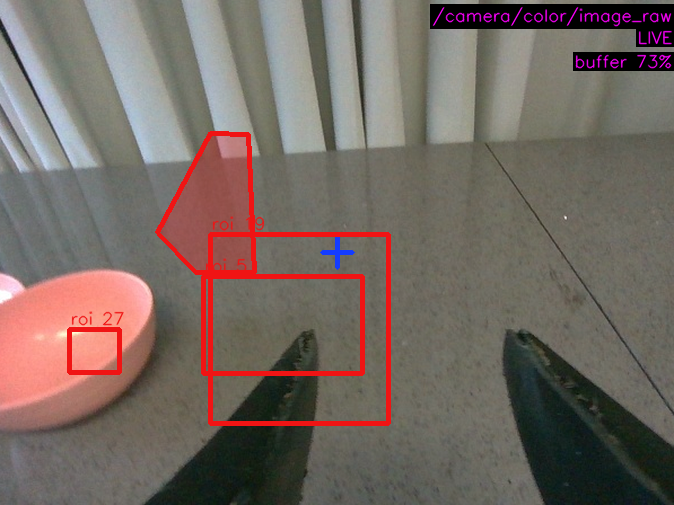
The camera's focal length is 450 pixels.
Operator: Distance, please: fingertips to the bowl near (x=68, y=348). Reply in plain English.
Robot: Distance from the fingertips to the bowl near (x=68, y=348): 36.7 cm.
